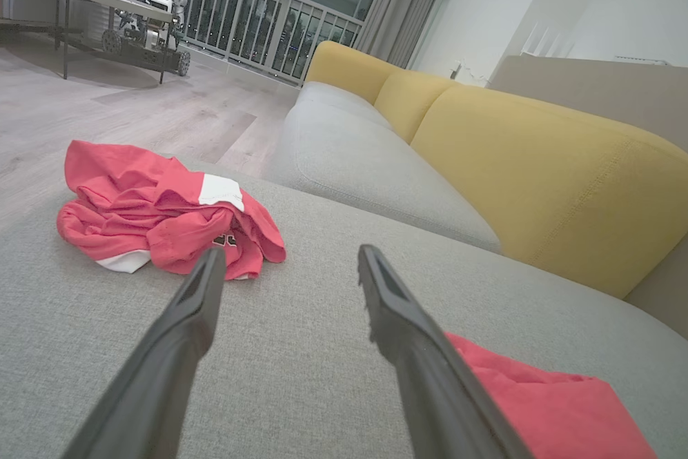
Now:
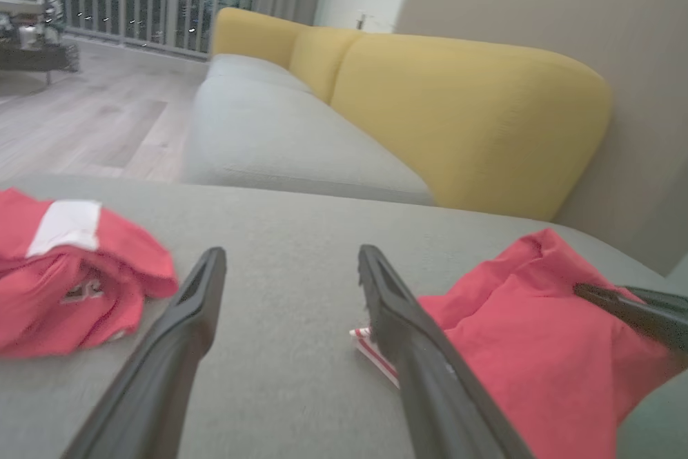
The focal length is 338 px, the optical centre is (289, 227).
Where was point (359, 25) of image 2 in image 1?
[453, 75]
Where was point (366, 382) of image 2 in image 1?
hidden
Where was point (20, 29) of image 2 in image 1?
[147, 32]
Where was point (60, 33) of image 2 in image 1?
[178, 41]
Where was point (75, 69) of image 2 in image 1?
[183, 74]
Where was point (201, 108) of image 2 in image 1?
[294, 127]
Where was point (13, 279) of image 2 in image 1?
[189, 217]
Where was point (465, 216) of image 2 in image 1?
[532, 270]
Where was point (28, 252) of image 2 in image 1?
[199, 202]
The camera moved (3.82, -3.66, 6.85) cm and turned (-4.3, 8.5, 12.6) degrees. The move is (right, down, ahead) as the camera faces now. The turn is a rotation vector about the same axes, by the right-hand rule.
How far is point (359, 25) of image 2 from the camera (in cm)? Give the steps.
In image 1: (453, 75)
Lens distortion: small
With the camera's turn undone = (453, 75) rotated by (4.3, -8.5, -12.6) degrees = (362, 26)
Disparity in x = 362 - 359 = 3 px, too small to triangulate
Depth ≈ 225.4 cm
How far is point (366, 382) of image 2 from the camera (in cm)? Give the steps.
In image 1: hidden, so can't triangulate
Depth ≈ 23.6 cm
